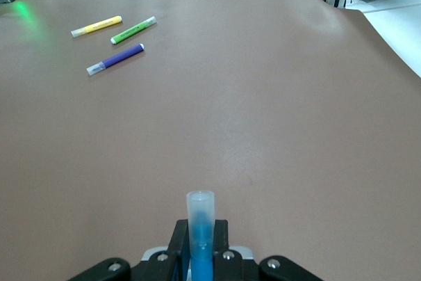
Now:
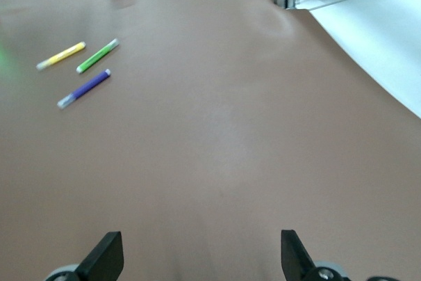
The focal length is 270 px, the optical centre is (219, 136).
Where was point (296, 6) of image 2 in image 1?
[348, 7]
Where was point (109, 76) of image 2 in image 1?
[142, 50]
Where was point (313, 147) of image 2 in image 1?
[357, 148]
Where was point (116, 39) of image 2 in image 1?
[153, 18]
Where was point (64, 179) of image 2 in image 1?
[83, 143]
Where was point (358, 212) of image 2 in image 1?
[407, 225]
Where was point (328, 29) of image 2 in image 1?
[379, 33]
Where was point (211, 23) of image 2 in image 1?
[254, 13]
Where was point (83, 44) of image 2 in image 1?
[120, 18]
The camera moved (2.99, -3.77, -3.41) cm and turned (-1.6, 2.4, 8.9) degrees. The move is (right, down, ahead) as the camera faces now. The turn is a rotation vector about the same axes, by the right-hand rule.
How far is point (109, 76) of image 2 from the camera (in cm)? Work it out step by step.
Match in image 1: (142, 50)
Lens distortion: small
Without the rotation = (142, 50) rotated by (1.6, -2.4, -8.9) degrees = (116, 55)
Parallax in y = 55 − 76 = -21 px
Pixels from centre = 55 − 136 = -81 px
Depth = (focal length × move down − pixels from centre × move ahead) ÷ parallax = (270 × (-3.77) − (-81) × (-3.41)) ÷ (-21) = (-1017.9 − 276.21) ÷ (-21) = -1294.11 ÷ (-21) = 61.6 cm
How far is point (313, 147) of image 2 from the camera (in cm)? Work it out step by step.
Match in image 1: (357, 148)
Lens distortion: small
Without the rotation = (357, 148) rotated by (1.6, -2.4, -8.9) degrees = (343, 120)
Parallax in x = 343 − 313 = 30 px
Pixels from centre = 343 − 219 = 124 px
Depth = (focal length × move right − pixels from centre × move ahead) ÷ parallax = (270 × 2.99 − 124 × (-3.41)) ÷ 30 = (807.3 − (-422.84)) ÷ 30 = 1230.14 ÷ 30 = 41.0 cm
